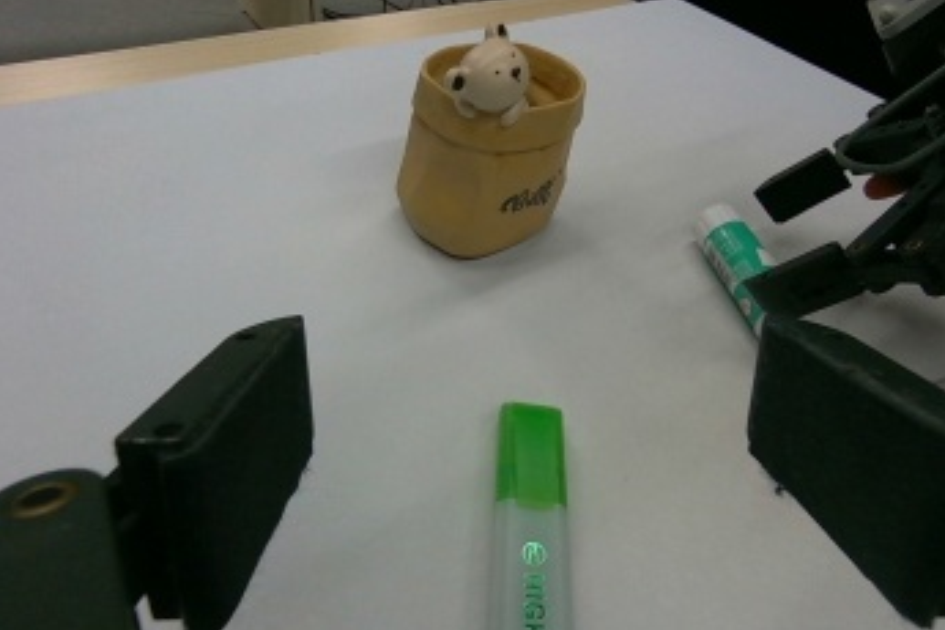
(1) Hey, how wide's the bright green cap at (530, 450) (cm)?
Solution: 2 centimetres.
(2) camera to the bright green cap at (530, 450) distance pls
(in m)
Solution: 0.21 metres.
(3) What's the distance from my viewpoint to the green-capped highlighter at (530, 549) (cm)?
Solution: 18 centimetres.
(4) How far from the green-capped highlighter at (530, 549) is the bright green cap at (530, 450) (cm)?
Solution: 3 centimetres.
